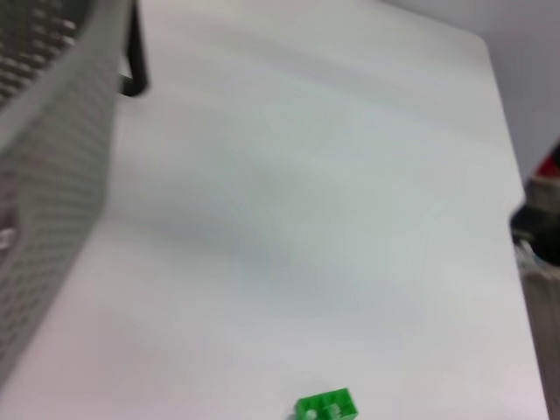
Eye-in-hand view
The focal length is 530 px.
Of the pair the surface at 400,290 and the bin wall located at 44,175, the one farther out is the surface at 400,290.
The direct distance between the bin wall located at 44,175 and the surface at 35,295 works out to 6.7 centimeters.
Between the surface at 112,250 and the surface at 555,304, the nearer to the camera turns out to be the surface at 112,250.
The depth at the surface at 246,208 is 39.6 centimeters.
Depth comparison of the surface at 378,212 and the surface at 35,295: the farther is the surface at 378,212.
The 3D distance between the surface at 536,278 and the surface at 555,304 comes to 8.6 centimeters.
The segment joining the surface at 112,250 and the surface at 378,212 has a length of 21.0 centimeters.
